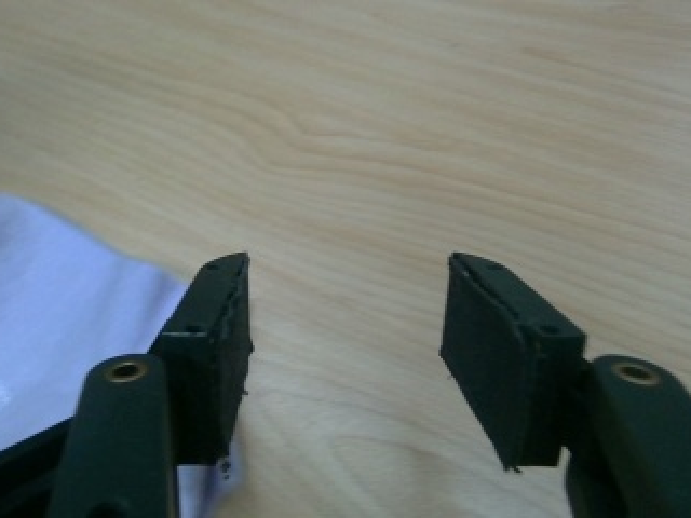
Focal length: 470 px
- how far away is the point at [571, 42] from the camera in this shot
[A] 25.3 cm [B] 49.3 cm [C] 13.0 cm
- [A] 25.3 cm
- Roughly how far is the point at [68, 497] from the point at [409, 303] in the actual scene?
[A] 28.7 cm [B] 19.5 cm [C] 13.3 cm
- [C] 13.3 cm
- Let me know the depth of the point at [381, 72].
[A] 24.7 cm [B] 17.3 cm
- [A] 24.7 cm
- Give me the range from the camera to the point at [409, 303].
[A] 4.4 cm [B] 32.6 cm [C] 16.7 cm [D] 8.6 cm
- [C] 16.7 cm
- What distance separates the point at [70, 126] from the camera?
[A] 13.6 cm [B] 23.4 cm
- [B] 23.4 cm
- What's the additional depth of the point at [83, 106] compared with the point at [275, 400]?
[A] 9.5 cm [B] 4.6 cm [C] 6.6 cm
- [A] 9.5 cm
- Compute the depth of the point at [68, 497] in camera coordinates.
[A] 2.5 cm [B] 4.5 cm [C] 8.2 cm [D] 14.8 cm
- [B] 4.5 cm
